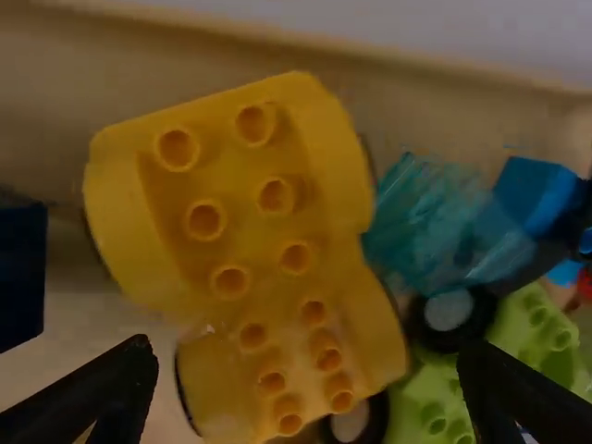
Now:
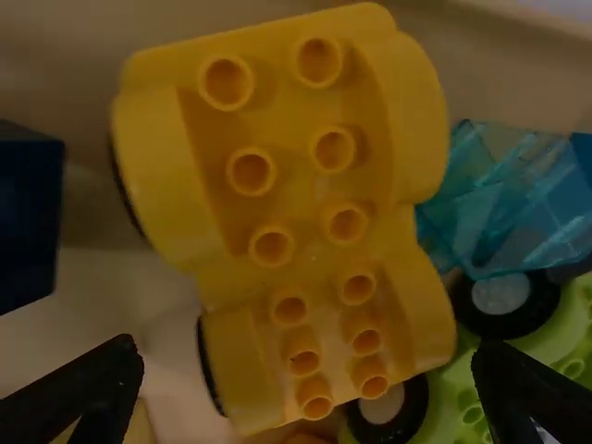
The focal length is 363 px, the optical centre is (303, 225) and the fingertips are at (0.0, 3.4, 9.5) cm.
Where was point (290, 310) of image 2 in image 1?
[252, 337]
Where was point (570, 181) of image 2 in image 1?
[491, 206]
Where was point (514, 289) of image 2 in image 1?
[459, 304]
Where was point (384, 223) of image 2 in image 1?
[330, 253]
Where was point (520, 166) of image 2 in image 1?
[449, 194]
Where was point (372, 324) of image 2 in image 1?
[332, 343]
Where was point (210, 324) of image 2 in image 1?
[183, 352]
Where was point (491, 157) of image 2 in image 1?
[426, 186]
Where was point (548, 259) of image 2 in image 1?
[487, 274]
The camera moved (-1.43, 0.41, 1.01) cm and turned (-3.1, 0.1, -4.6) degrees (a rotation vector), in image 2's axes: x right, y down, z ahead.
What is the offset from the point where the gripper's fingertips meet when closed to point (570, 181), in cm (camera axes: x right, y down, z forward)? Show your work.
Same point in image 1: (491, 206)
Lens distortion: small
Corrected for the turn = (491, 206) rotated by (3.1, -0.1, 4.6) degrees = (493, 201)
Shift in x = 493 - 570 = -77 px
Pixels from centre = 493 - 303 = 190 px
Depth = (focal length · move right - pixels from centre · move ahead) / shift = (363 · (-1.43) - 190 · 1.01) / (-77) = (-519.09 - 191.9) / (-77) = -710.99 / (-77) = 9.2 cm
Right of the camera = (x - centre x) · depth / focal length = (570 - 303) · 9.2 / 363 = 6.8 cm
Down from the camera = (y - centre y) · depth / focal length = (181 - 225) · 9.2 / 363 = -1.1 cm
From the fingertips = (right, down, depth) - fingertips = (6.8, -1.1, 9.2) - (0.0, 3.4, 9.5) = (6.8, -4.5, -0.3) cm
Between the fingers? no
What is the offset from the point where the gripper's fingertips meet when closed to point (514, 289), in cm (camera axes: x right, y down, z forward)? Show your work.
Same point in image 1: (459, 304)
Lens distortion: small
Corrected for the turn = (459, 304) rotated by (3.1, -0.1, 4.6) degrees = (451, 296)
Shift in x = 451 - 514 = -63 px
Pixels from centre = 451 - 303 = 148 px
Depth = (focal length · move right - pixels from centre · move ahead) / shift = (363 · (-1.43) - 148 · 1.01) / (-63) = (-519.09 - 149.48) / (-63) = -668.57 / (-63) = 10.6 cm
Right of the camera = (x - centre x) · depth / focal length = (514 - 303) · 10.6 / 363 = 6.2 cm
Down from the camera = (y - centre y) · depth / focal length = (289 - 225) · 10.6 / 363 = 1.9 cm
From the fingertips = (right, down, depth) - fingertips = (6.2, 1.9, 10.6) - (0.0, 3.4, 9.5) = (6.2, -1.5, 1.1) cm
Between the fingers? no
